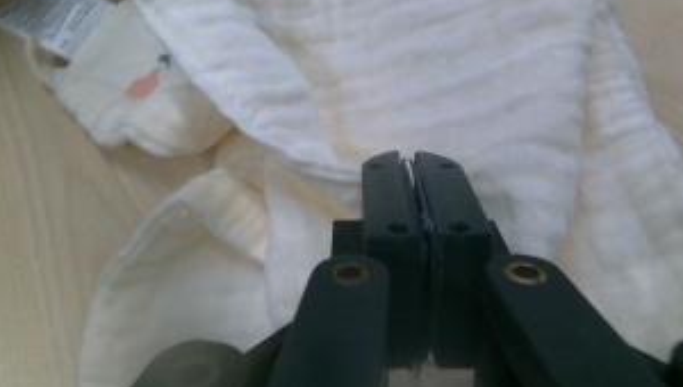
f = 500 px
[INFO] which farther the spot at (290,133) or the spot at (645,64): spot at (645,64)
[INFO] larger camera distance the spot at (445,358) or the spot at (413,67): spot at (413,67)
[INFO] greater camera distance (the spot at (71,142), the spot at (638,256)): spot at (71,142)
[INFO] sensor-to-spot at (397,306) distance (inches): 3.0
